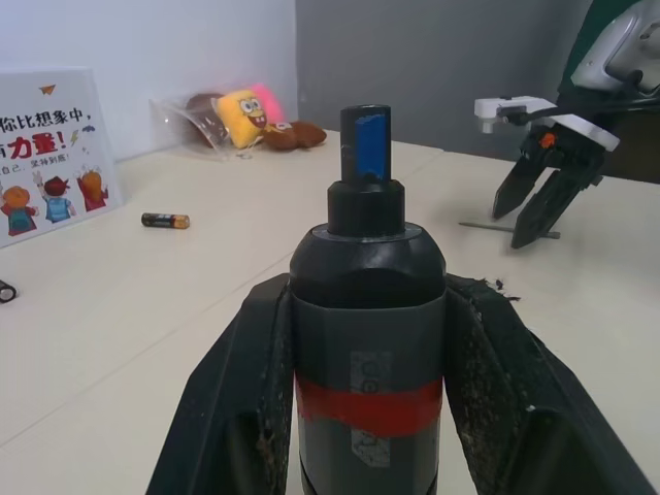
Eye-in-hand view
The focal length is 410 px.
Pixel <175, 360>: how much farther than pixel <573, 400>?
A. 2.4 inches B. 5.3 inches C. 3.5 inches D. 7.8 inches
D

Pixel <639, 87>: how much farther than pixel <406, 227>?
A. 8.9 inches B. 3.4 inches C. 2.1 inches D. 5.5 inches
A

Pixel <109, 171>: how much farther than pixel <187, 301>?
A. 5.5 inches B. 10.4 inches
A

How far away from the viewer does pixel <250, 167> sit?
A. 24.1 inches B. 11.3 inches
A

